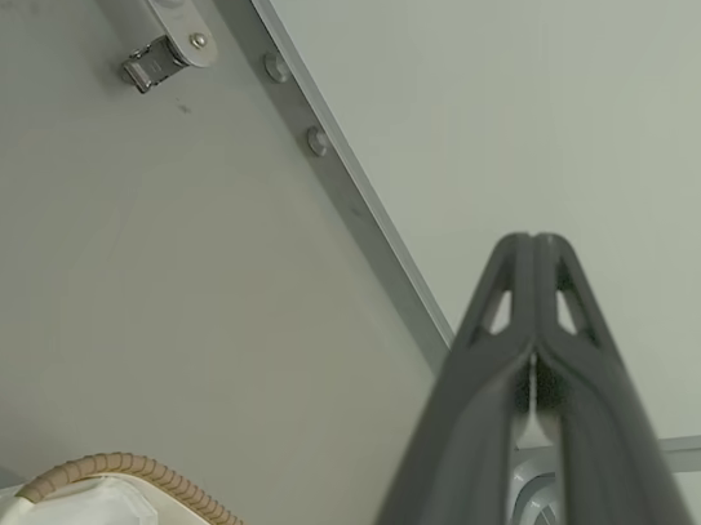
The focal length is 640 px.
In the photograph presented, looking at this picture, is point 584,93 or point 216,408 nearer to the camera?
point 584,93

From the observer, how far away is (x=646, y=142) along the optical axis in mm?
595

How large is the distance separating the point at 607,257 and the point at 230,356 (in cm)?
42.3

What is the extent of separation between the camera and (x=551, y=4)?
0.557 m

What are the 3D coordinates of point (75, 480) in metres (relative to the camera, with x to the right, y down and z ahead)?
(-0.139, 0.113, 0.379)

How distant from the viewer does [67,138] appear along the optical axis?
0.582 metres

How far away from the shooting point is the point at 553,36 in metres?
0.574

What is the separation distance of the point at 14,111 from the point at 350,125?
0.318 m

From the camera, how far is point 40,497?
362 millimetres

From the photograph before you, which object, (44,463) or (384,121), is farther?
(384,121)

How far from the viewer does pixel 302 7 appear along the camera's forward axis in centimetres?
67.1

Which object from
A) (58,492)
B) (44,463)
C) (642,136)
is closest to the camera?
(58,492)

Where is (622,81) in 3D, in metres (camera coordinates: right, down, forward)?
(0.264, -0.178, 0.568)

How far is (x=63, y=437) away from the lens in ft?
1.779

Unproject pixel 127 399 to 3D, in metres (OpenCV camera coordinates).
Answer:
(-0.177, 0.111, 0.587)

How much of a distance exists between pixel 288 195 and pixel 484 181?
0.767ft

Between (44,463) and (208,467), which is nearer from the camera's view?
(44,463)

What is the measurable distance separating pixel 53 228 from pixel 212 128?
204mm

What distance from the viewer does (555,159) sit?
0.651 m

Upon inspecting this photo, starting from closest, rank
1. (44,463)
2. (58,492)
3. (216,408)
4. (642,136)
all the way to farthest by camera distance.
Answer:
(58,492) < (44,463) < (642,136) < (216,408)

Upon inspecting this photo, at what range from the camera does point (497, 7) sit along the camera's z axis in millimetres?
580

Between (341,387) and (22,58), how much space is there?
1.526 ft

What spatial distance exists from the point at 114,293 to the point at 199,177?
150 mm
